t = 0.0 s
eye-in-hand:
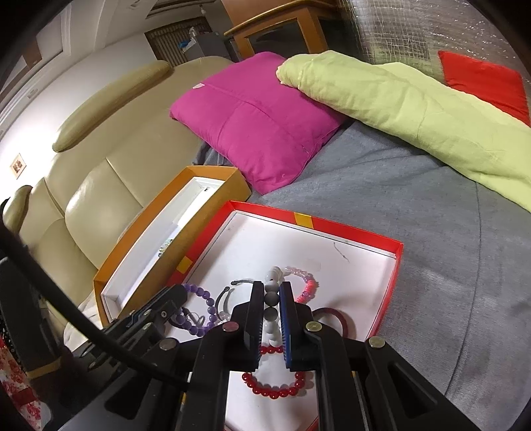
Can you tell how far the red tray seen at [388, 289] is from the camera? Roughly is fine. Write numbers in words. Seventeen centimetres.
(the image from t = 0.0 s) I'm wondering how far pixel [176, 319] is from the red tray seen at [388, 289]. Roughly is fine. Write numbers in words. Twenty-one centimetres.
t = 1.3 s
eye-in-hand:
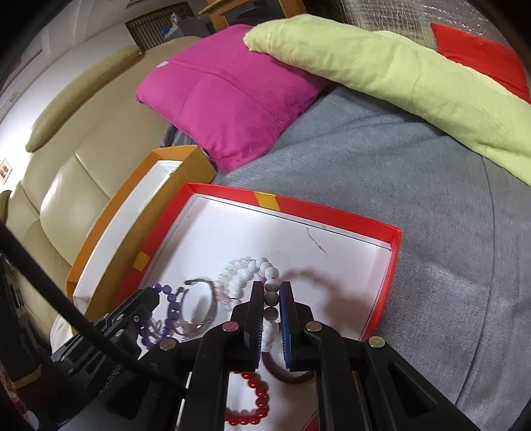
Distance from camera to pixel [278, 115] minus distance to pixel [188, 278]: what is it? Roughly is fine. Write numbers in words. Eight centimetres.
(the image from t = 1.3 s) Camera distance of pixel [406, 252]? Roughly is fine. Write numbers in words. Fifteen centimetres.
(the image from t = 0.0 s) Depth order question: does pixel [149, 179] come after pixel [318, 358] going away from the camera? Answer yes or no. Yes.
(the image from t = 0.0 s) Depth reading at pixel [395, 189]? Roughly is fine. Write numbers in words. Twenty-six centimetres.
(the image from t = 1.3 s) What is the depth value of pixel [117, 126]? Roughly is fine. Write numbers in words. Thirty-six centimetres.
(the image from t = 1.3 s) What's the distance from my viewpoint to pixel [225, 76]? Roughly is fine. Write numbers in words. Twenty-six centimetres.
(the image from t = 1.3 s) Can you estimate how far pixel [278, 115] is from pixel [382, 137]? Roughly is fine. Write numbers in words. Seventeen centimetres.
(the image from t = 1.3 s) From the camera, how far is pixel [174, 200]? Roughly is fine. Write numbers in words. Twenty-six centimetres.
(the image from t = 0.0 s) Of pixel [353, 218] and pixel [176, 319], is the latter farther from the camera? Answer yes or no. No.
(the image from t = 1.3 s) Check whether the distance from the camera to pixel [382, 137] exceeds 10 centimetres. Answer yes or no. Yes.
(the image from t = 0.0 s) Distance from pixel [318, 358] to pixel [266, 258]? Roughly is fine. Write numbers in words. Twenty centimetres.
